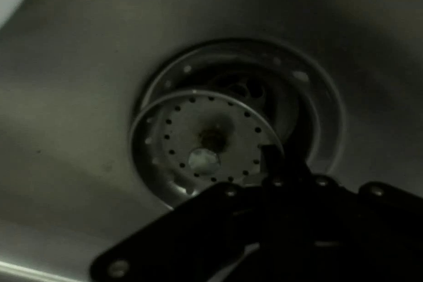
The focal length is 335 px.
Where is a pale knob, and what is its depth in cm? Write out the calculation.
Position in the image: (204, 162)
Edges: (188, 156), (218, 168)
Span in pixels = sqrt((218 - 188)^2 + (168 - 156)^2) = 32 px
Real span: about 1.7 cm
Distance = focal length * real span / span in pixels = 335 * 1.7 / 32 = 17.8 cm
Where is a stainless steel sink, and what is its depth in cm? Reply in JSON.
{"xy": [60, 103], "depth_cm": 18.5}
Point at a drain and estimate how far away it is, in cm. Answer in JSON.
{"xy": [330, 106], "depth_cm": 17.9}
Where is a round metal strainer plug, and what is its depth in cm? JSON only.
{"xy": [215, 121], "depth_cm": 16.8}
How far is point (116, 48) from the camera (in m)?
0.171
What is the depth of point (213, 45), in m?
0.166
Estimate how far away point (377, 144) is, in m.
0.189
